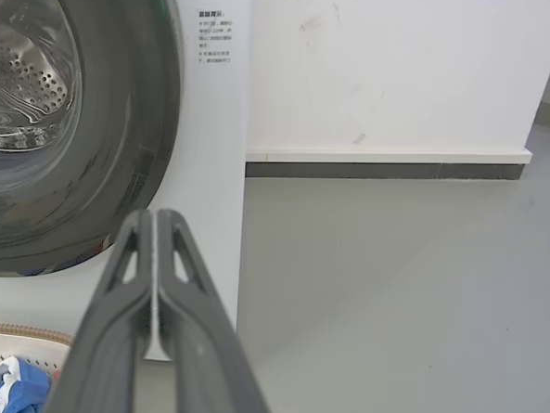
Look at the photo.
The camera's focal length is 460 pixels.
i need the depth for the point at 329,152
A rough figure will do. Answer in a sentence.
Answer:
Seen from the camera, the point at 329,152 lies at a depth of 117 cm.
How far does the point at 220,61 lie from the point of view of this shot? A rough figure will do. Answer in a sentence.
Answer:
The z-distance from the camera to the point at 220,61 is 43 cm.
Nearer to camera: the point at 223,206, or the point at 357,97? Answer in a sentence.
Answer:
From the camera's viewpoint, the closer of the point at 223,206 and the point at 357,97 is the point at 223,206.
How far off is the point at 326,174 from whoever took this picture? A rough figure will do. Answer in a sentence.
Answer:
From where the picture was taken, the point at 326,174 is about 121 cm away.
Not the pixel distance, the real one: how far is the point at 357,97 from the point at 54,8? A rough figure will do. Answer in a sentence.
Answer:
A straight line from the point at 357,97 to the point at 54,8 would be 81 cm long.
What's the length of the vector from the point at 329,152 to the point at 220,61? A rough figure will do. Answer in a sentence.
Answer:
The point at 329,152 and the point at 220,61 are 77 cm apart.
What's the depth to the point at 172,27? A rough figure will do. Tell me briefly.
Answer:
The depth at the point at 172,27 is 36 cm.
